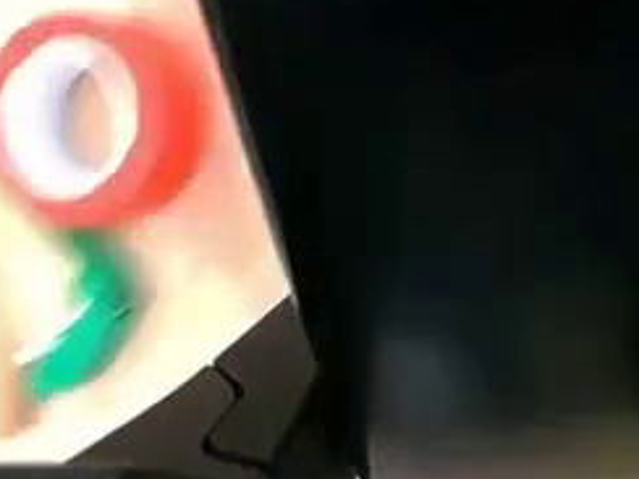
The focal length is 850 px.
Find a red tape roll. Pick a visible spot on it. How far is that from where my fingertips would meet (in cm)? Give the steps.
Where the fingertips would meet: at (491, 291), depth ~ 10.9 cm
Red tape roll: at (69, 48), depth ~ 23.7 cm
Forward = object depth - fingertip depth = 23.7 - 10.9 = 12.8 cm
Right of the fingertips ~ -10.6 cm
Down from the fingertips ~ -4.6 cm
Straight-line distance = sqrt(forward**2 + right**2 + down**2) = sqrt(12.8**2 + (-10.6)**2 + (-4.6)**2) = 17.2 cm
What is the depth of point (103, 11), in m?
0.260
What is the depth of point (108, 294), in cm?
24.7
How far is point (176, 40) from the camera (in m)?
0.252
